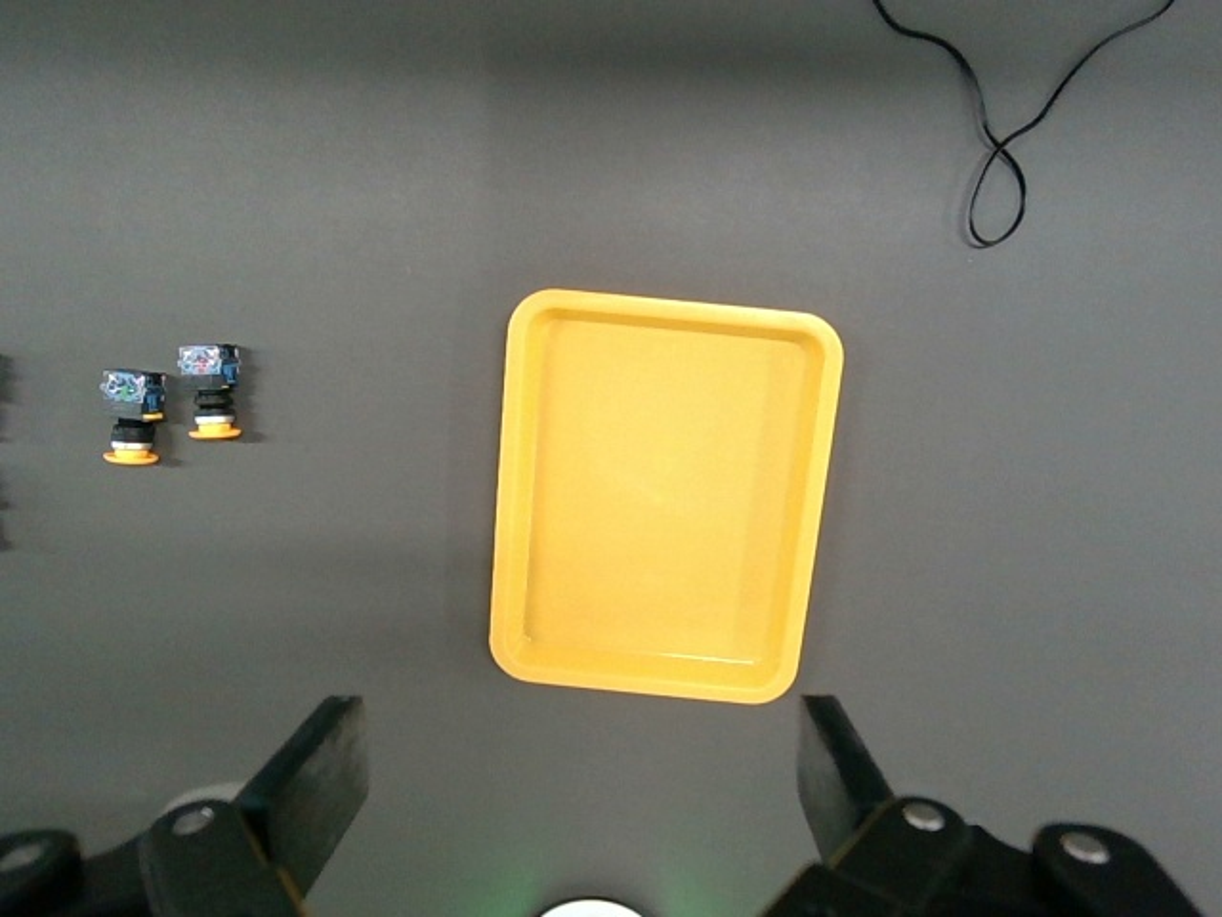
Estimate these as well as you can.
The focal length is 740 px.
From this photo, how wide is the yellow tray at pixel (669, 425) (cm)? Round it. 26 cm.
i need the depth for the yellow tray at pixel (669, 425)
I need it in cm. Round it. 62 cm.
